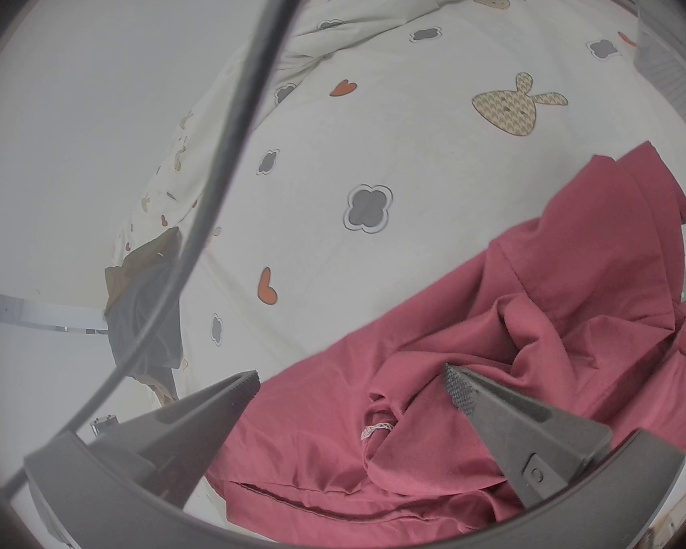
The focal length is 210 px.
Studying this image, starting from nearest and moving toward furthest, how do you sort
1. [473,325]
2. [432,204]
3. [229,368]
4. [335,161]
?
[473,325], [432,204], [335,161], [229,368]

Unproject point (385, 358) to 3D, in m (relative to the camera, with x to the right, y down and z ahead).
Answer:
(0.026, 0.053, 0.123)

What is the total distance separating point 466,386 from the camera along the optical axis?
0.230 feet

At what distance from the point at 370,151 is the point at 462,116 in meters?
0.089

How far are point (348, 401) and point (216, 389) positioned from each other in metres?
0.100

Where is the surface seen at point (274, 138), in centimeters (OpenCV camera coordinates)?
(-10.6, -20.7, 27.6)

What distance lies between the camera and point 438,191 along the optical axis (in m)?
0.139

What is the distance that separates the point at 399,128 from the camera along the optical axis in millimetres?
163

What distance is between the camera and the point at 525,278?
8.0 cm

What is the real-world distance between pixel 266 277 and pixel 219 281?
0.398 ft

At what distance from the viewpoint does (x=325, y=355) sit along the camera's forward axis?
155 millimetres

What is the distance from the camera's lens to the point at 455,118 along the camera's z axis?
135 millimetres

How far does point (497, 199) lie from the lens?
0.379 ft

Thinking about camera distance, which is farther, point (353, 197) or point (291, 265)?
point (291, 265)

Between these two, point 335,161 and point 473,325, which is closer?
point 473,325

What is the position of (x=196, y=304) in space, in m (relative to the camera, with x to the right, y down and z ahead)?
(-0.268, 0.055, 0.333)

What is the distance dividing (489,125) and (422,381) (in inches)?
7.46

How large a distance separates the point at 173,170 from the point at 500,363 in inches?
27.09

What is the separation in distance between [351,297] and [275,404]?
128 millimetres

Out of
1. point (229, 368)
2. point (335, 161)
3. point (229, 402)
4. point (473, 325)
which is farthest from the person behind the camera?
point (229, 368)

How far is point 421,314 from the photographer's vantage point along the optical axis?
0.378ft

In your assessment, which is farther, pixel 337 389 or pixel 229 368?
pixel 229 368

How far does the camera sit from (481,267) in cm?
10.0
